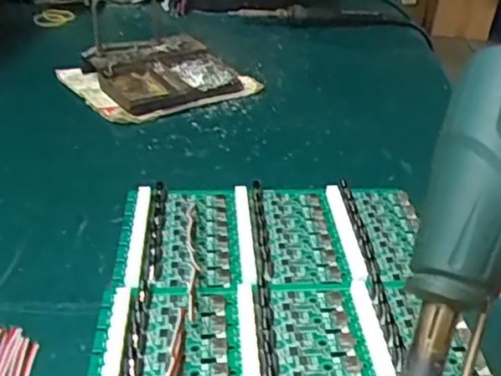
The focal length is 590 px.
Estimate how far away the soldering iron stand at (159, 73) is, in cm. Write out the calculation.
Opposite edges: (55, 69), (264, 86)
True span ≈ 19.0 cm
Apparent span = √((264 - 55)² + (86 - 69)²) = 210 px
Distance from the camera = focal length · true span / apparent span = 590 · 19.0 / 210 = 53.4 cm
